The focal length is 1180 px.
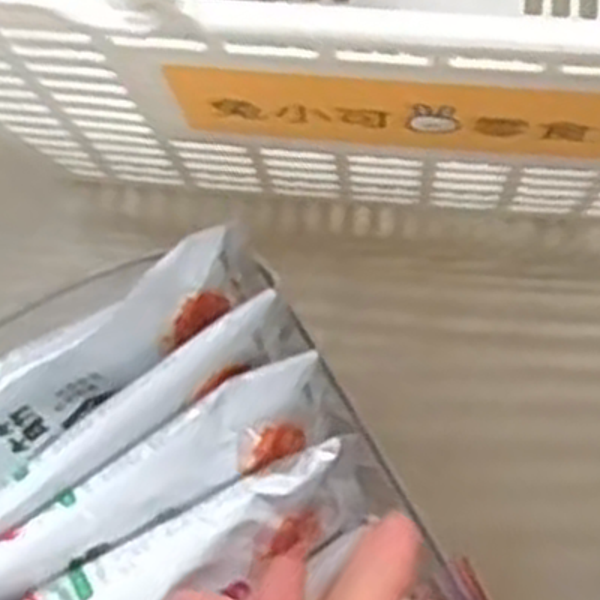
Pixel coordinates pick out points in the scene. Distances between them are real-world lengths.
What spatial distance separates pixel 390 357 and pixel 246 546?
16.5 cm

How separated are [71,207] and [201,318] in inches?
7.17

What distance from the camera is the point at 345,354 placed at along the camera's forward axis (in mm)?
525

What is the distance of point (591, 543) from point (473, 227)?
148 mm

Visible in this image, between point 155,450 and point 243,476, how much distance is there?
0.097ft

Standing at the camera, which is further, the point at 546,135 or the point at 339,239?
the point at 339,239

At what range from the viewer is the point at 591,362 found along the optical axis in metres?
0.521

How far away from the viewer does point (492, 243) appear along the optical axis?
535 mm

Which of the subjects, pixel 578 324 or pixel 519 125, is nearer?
pixel 519 125

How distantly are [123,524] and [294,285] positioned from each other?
0.178m

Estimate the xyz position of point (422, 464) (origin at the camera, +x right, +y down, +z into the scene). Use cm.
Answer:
(5.3, 7.0, 51.0)

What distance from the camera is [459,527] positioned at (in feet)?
1.647

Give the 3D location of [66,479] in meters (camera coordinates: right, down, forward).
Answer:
(-0.071, 0.055, 0.375)

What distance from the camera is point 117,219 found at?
545 mm

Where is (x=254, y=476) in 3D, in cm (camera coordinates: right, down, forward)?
(-1.4, 5.7, 39.1)

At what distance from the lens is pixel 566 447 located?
0.514m

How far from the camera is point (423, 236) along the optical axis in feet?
1.782

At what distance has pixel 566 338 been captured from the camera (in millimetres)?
524

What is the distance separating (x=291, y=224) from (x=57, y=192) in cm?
11.1

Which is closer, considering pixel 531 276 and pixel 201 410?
pixel 201 410

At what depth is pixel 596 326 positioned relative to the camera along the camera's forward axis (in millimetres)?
523
